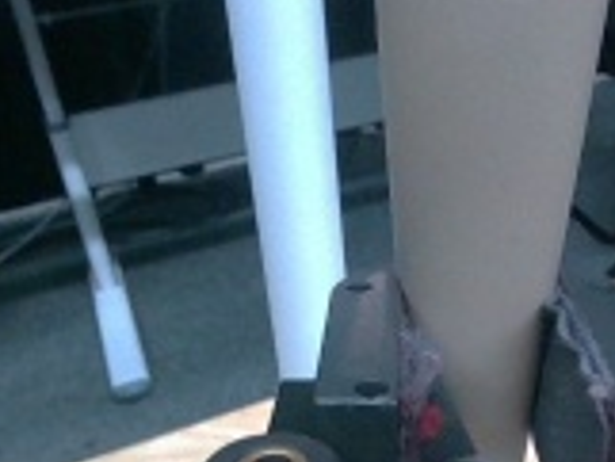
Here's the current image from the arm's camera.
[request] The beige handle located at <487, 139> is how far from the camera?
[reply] 3.1 inches.
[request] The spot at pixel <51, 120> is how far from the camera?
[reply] 61.5 inches.
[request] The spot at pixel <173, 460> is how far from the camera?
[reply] 19.4 inches.
